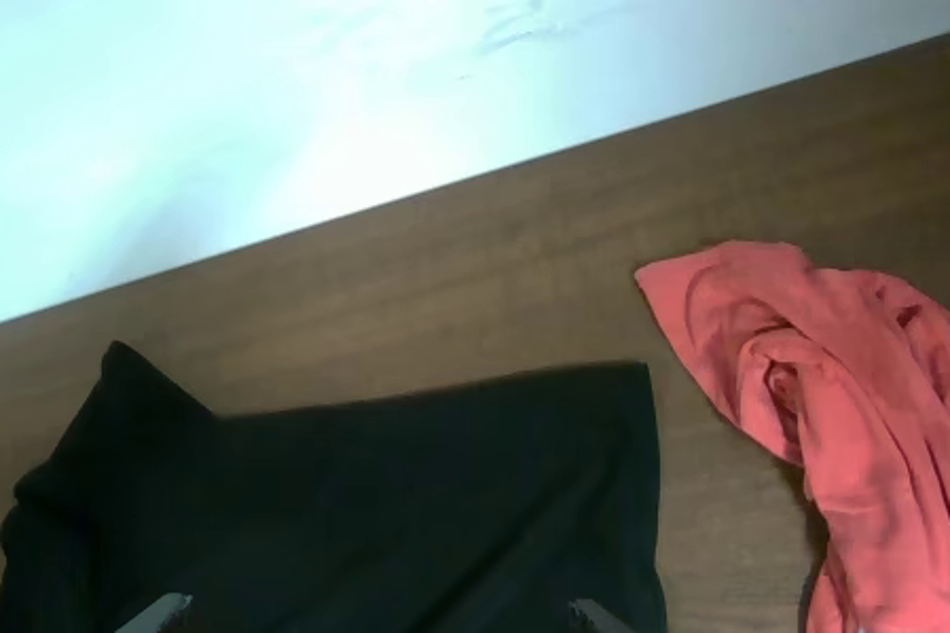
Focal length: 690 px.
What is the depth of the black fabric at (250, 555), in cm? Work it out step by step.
Real size ≈ 52.8 cm
Opposite edges: (4, 546), (651, 570)
Size in the image = √((651 − 4)² + (570 − 546)²) = 647 px
Depth = focal length × real size ÷ size in the image = 690 × 52.8 ÷ 647 = 56.3 cm
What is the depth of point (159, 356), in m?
0.67
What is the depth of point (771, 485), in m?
0.46
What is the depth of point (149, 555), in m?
0.58
